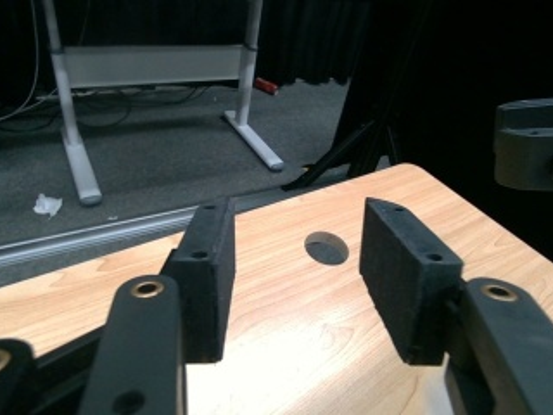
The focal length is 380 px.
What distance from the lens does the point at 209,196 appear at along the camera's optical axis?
4.640ft

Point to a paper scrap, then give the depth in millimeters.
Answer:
[45, 206], 1195 millimeters

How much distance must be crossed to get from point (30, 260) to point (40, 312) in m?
0.923

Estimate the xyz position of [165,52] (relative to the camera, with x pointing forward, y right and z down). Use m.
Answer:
(1.454, -0.441, -0.611)

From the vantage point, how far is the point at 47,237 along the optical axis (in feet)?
3.594

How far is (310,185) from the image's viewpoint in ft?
5.065

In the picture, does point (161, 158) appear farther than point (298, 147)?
No

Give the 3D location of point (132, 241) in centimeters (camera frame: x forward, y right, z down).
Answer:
(117.6, -46.2, 10.8)

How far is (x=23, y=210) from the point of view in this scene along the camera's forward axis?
1188 millimetres

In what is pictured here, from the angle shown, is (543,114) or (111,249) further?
(111,249)

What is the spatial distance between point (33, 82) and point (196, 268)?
1882 mm

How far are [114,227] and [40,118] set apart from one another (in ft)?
2.664

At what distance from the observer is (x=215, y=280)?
0.076 m

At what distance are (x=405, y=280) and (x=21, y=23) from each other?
187.5 cm

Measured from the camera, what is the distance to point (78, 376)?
59 mm

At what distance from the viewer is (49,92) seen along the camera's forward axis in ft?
5.329

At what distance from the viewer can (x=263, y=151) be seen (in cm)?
166.2

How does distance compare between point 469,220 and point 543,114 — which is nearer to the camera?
point 543,114
